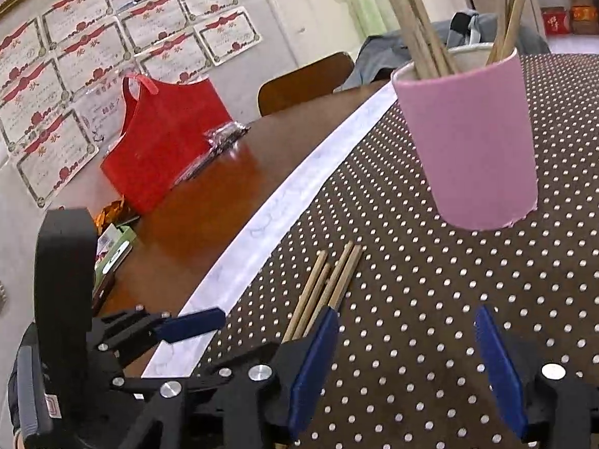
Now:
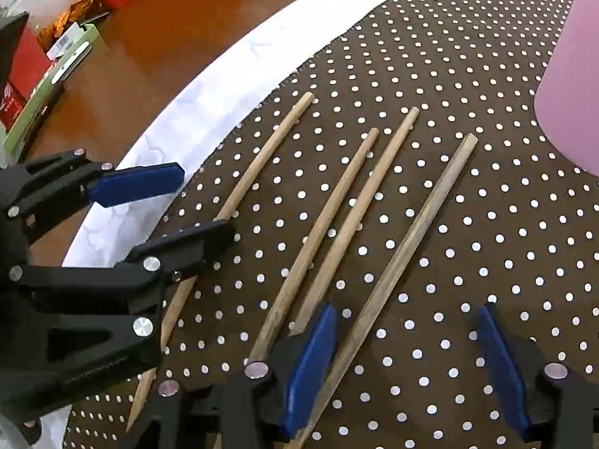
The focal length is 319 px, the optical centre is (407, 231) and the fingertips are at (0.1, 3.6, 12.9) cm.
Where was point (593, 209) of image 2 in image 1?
[491, 254]
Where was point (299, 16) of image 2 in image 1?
[280, 206]
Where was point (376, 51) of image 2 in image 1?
[328, 214]
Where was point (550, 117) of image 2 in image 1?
[445, 207]
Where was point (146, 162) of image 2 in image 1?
[194, 311]
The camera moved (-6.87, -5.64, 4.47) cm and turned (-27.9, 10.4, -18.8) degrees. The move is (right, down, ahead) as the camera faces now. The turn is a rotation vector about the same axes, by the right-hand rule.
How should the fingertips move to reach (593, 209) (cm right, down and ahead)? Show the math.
Match in image 1: (491, 254)
Lens distortion: too large to triangulate
Depth by eye ≈ 14.0 cm
Right of the camera ≈ 9.4 cm
Down from the camera ≈ -1.1 cm
From the fingertips = (right, down, depth) − fingertips = (9.4, -1.1, 14.0) − (0.1, 3.6, 12.9) = (9.3, -4.7, 1.1) cm
Between the fingers? no
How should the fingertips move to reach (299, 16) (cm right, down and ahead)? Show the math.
Match in image 1: (280, 206)
Lens distortion: too large to triangulate
Depth by eye ≈ 19.2 cm
Right of the camera ≈ -8.2 cm
Down from the camera ≈ -16.4 cm
From the fingertips = (right, down, depth) − fingertips = (-8.2, -16.4, 19.2) − (0.1, 3.6, 12.9) = (-8.3, -20.0, 6.3) cm
Between the fingers? no
